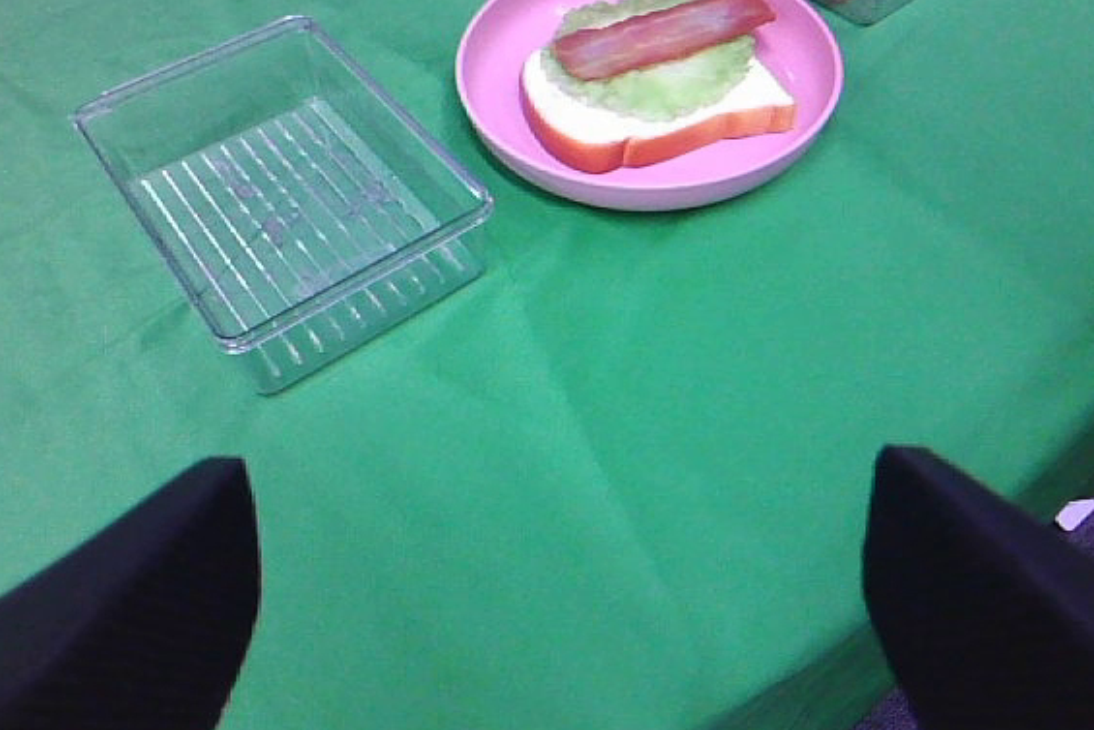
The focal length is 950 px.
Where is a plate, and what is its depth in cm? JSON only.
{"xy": [519, 18], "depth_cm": 57.4}
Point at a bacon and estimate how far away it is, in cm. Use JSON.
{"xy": [670, 33], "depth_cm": 54.1}
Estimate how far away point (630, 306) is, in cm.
45.2
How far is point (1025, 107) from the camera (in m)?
0.537
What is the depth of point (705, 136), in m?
0.513
